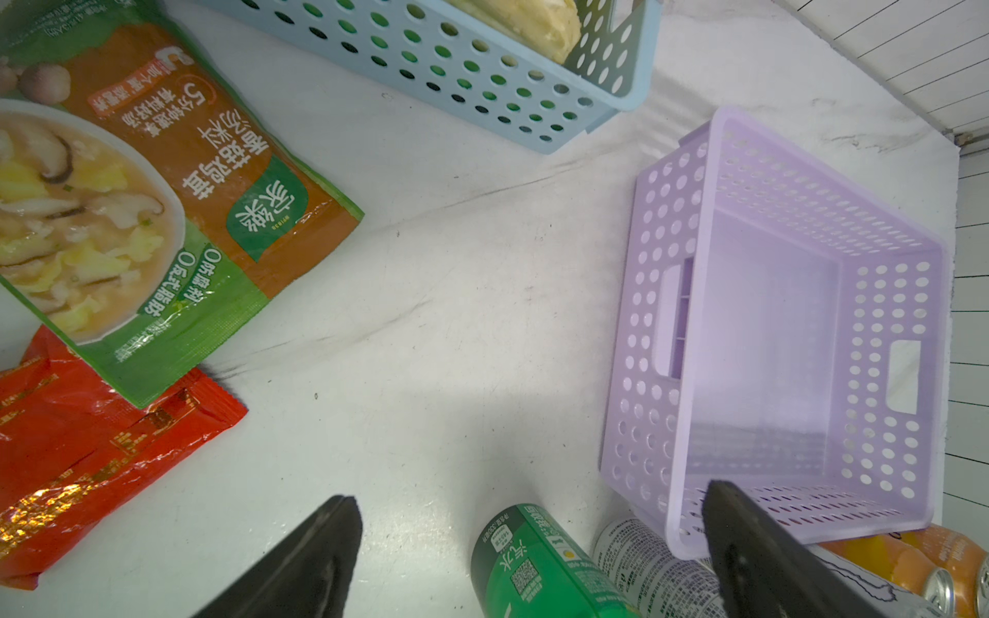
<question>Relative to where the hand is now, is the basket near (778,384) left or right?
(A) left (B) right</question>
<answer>(B) right</answer>
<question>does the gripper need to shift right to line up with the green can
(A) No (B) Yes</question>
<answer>(B) Yes</answer>
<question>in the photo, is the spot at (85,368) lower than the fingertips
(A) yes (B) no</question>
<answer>(B) no</answer>
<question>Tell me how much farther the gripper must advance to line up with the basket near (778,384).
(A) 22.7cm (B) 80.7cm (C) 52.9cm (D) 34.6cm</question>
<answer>(A) 22.7cm</answer>
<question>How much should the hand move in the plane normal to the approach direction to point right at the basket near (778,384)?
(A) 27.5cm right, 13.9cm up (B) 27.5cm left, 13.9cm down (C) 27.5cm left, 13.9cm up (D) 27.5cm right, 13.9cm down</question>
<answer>(D) 27.5cm right, 13.9cm down</answer>
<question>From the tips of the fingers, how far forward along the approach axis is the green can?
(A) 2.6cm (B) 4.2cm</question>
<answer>(B) 4.2cm</answer>
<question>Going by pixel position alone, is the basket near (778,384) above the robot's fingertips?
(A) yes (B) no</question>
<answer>(A) yes</answer>
